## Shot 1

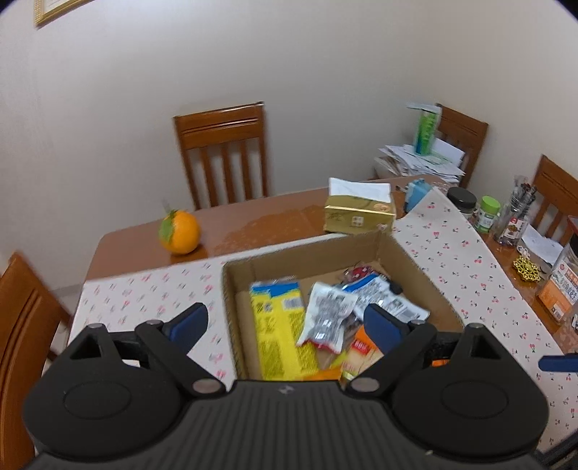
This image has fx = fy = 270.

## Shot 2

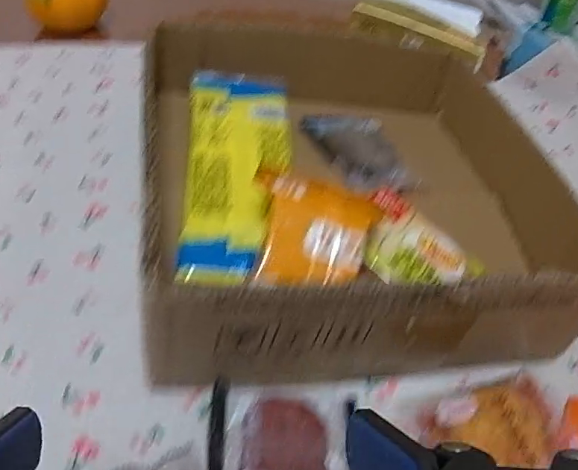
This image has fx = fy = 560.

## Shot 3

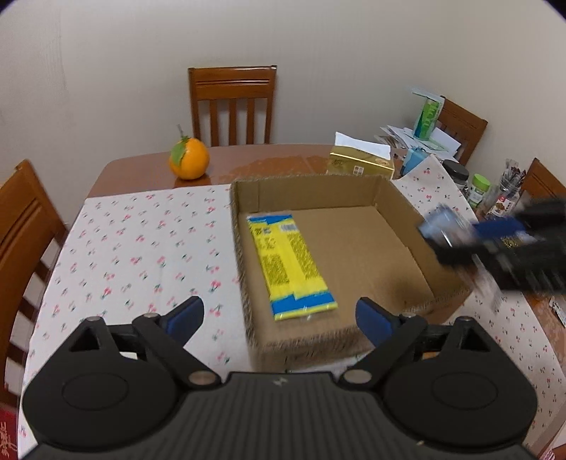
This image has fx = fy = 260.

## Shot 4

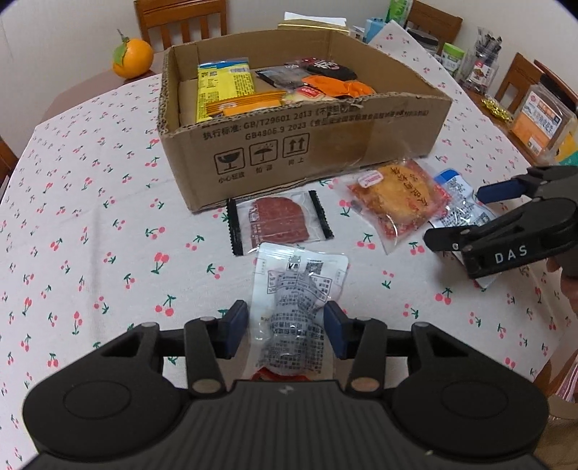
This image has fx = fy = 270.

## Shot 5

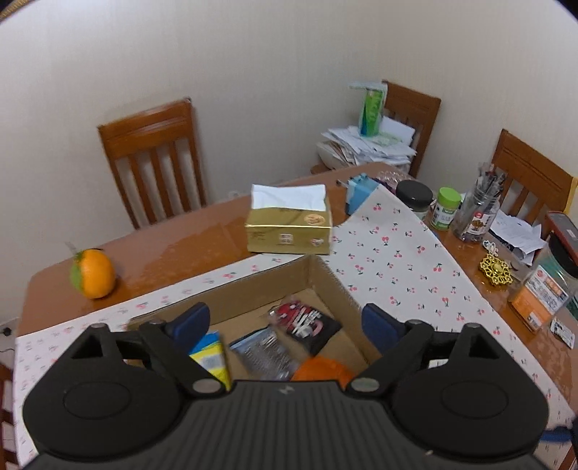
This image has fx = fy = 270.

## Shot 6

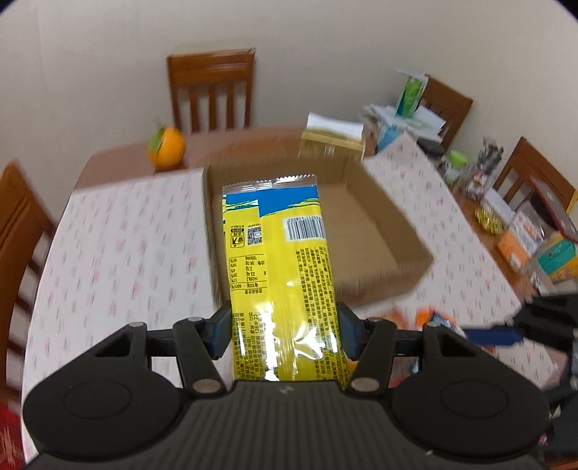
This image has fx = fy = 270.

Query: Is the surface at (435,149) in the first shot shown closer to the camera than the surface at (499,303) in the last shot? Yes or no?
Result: No
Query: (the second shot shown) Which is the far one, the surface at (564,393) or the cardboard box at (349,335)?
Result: The surface at (564,393)
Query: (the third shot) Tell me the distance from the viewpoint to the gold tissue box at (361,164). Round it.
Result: ~48 centimetres
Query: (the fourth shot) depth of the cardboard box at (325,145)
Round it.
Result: ~19 centimetres
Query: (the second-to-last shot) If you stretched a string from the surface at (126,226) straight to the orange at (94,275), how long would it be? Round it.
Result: ~90 centimetres
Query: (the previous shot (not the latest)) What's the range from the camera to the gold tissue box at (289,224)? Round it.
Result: ~40 centimetres
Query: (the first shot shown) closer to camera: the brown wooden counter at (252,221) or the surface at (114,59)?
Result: The brown wooden counter at (252,221)
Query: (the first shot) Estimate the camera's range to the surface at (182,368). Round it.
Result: ~7 centimetres
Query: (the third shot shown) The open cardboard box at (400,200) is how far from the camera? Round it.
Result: ~37 centimetres
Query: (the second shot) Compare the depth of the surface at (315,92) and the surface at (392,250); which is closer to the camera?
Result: The surface at (392,250)
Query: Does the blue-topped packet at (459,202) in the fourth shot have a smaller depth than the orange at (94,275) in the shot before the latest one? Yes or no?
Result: Yes
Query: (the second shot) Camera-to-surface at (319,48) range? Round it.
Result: ~41 centimetres
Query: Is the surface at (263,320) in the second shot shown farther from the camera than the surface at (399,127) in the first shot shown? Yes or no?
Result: No
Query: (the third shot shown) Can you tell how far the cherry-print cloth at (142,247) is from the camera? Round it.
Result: ~35 centimetres
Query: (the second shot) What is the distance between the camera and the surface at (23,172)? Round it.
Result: ~33 centimetres
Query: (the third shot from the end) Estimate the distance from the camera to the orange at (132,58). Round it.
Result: ~32 centimetres
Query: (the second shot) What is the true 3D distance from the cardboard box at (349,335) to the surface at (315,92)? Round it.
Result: ~25 centimetres
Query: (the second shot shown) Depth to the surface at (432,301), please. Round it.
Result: ~23 centimetres
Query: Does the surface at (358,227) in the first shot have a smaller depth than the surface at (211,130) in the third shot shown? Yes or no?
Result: Yes
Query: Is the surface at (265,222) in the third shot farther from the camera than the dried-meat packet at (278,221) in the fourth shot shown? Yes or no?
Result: Yes
